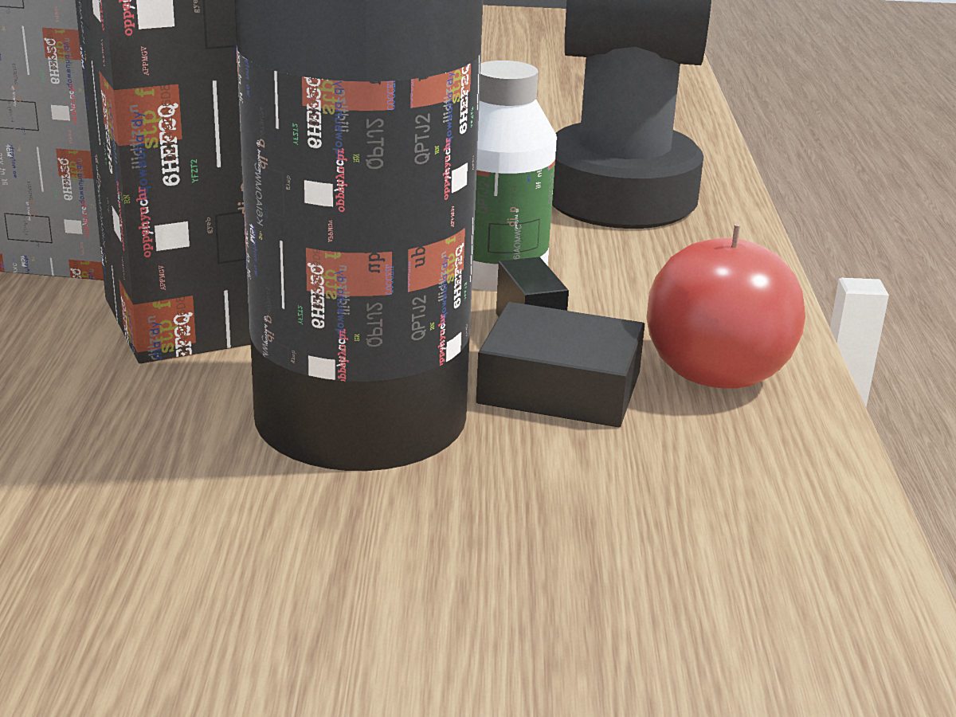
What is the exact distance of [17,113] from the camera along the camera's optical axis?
63.2 centimetres

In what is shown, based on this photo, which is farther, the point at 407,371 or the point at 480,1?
the point at 407,371

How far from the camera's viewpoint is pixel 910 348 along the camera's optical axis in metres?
2.630

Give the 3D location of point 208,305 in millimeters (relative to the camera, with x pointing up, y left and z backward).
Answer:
(23, 118, -598)

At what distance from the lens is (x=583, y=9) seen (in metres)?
0.705

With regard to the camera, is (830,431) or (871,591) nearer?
(871,591)

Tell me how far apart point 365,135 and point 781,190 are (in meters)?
3.011

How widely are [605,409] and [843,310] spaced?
1.814 meters

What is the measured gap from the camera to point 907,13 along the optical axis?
4.974 meters

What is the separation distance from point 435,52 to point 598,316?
6.86 inches

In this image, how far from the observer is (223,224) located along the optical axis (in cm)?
58.4

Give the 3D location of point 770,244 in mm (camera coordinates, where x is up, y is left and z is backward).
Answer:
(62, -159, -741)

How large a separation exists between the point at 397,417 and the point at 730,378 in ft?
0.486

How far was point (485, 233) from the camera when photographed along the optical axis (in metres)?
0.662

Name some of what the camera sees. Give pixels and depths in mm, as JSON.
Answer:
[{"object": "bottle", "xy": [511, 171], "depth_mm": 646}]

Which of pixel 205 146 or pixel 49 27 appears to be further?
pixel 49 27

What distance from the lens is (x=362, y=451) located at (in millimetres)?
525

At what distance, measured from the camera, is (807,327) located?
65.4 centimetres
